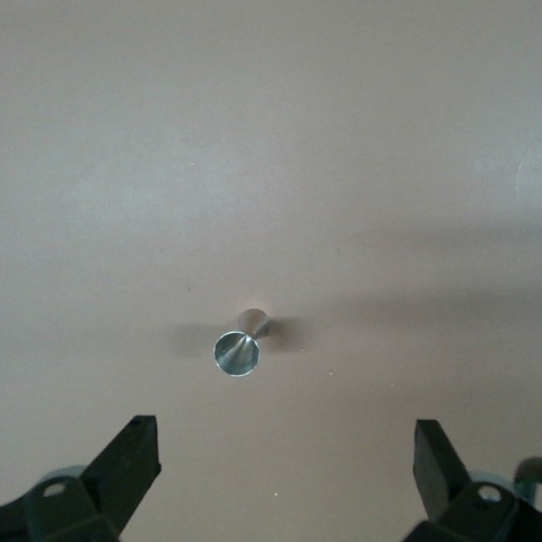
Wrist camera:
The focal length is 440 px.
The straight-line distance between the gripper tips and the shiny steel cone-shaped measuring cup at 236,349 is 329 mm.
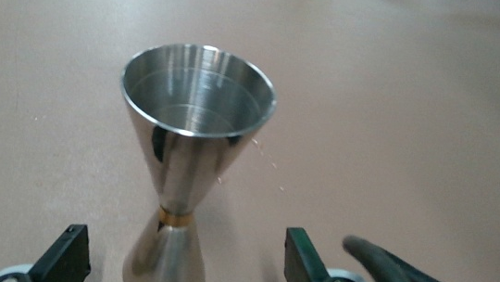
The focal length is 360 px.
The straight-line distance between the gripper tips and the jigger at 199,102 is 72 mm.
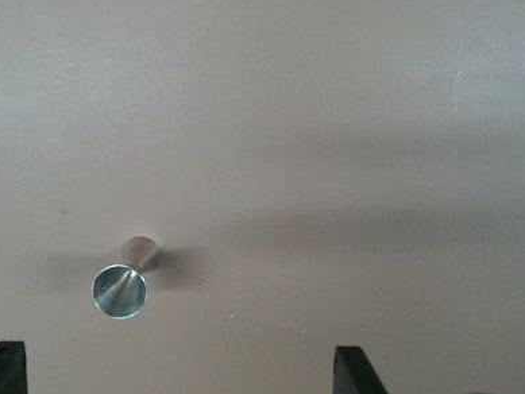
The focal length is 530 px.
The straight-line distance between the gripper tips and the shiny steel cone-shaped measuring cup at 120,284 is 336 mm.
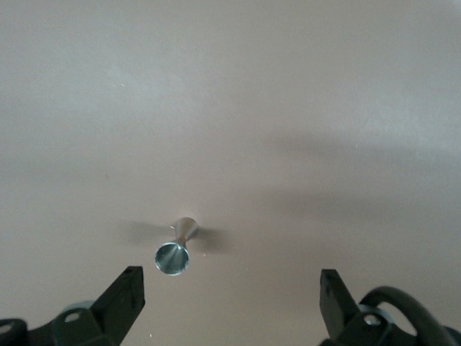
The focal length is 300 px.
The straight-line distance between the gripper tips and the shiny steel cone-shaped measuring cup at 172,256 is 290 mm.
